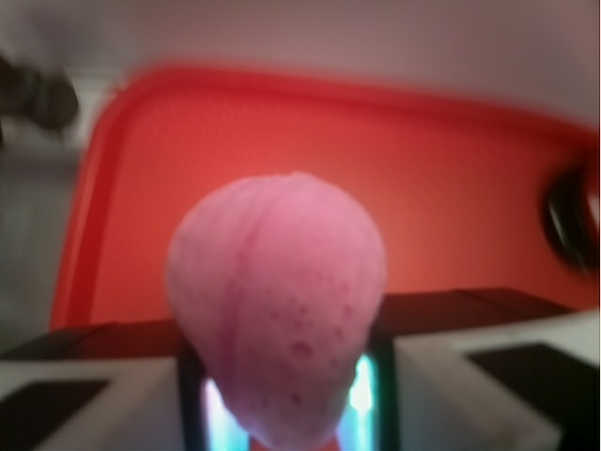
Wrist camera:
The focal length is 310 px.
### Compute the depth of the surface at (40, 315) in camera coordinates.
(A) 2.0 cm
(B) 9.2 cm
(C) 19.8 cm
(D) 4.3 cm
(C)

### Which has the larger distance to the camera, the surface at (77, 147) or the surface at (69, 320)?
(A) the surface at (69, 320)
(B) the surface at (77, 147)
(B)

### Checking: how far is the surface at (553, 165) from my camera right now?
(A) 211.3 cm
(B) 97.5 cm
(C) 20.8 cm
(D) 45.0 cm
(C)

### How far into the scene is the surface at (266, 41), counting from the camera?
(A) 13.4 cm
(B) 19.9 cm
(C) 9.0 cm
(B)

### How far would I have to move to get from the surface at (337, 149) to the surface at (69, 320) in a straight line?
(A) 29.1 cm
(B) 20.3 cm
(B)

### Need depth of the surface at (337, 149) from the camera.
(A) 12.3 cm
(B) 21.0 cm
(B)

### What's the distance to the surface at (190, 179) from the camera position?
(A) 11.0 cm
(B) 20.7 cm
(B)

